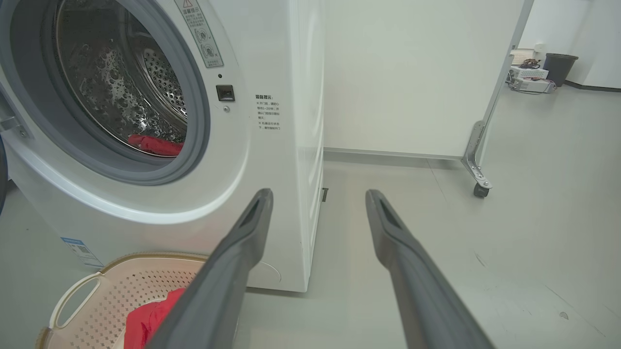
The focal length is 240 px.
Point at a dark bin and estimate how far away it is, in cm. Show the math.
Position in the image: (559, 62)
Edges: (549, 79), (563, 54)
Size in the image = √((563 − 549)² + (79 − 54)²) = 29 px
True size ≈ 25.4 cm
Distance from the camera = focal length × true size ÷ size in the image = 240 × 25.4 ÷ 29 = 210.2 cm
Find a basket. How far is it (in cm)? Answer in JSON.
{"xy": [137, 280], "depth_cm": 51.3}
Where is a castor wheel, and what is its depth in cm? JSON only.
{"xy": [482, 190], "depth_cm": 84.2}
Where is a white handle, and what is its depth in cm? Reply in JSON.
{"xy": [98, 275], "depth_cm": 44.7}
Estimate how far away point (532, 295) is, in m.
0.539
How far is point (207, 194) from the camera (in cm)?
41.7
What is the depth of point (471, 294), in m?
0.553
